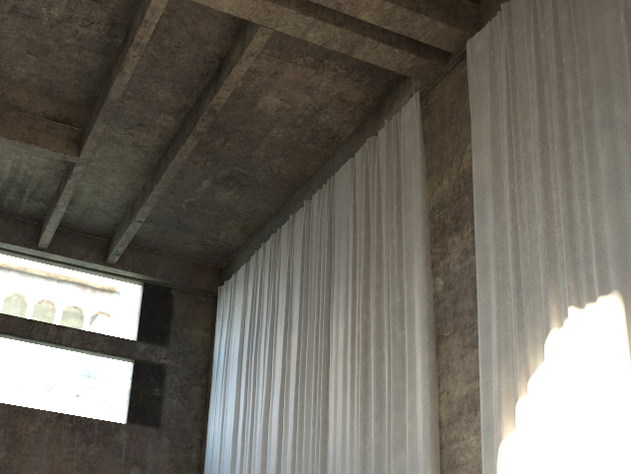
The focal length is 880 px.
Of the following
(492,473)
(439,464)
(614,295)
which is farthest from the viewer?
(439,464)

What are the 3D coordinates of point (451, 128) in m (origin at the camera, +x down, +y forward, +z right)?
(-1.40, 11.76, 1.76)

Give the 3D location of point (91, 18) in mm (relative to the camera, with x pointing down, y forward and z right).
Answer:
(-3036, 12312, -3133)

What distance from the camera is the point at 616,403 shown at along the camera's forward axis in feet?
25.2

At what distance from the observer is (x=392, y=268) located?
11.8 m

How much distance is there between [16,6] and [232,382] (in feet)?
25.4

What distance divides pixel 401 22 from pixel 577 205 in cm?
388

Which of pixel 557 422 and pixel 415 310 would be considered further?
pixel 415 310

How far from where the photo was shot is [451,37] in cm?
1172

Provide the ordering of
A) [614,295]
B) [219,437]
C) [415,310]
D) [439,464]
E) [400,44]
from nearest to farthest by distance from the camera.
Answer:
[614,295], [439,464], [415,310], [400,44], [219,437]

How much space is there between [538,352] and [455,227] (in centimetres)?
264

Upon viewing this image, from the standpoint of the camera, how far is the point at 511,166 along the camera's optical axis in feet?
32.7

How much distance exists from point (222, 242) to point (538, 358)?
1032 cm

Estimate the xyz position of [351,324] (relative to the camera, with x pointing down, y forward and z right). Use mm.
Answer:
(1258, 12536, 511)

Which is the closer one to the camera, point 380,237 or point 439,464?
point 439,464

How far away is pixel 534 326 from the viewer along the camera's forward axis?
8.94m

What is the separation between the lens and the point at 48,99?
1396cm

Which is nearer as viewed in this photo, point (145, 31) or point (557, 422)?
point (557, 422)

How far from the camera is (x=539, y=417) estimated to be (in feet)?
27.9

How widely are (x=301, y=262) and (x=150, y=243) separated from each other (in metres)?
4.83

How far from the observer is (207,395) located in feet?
59.3

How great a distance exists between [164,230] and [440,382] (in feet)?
28.8

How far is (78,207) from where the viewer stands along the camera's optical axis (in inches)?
670
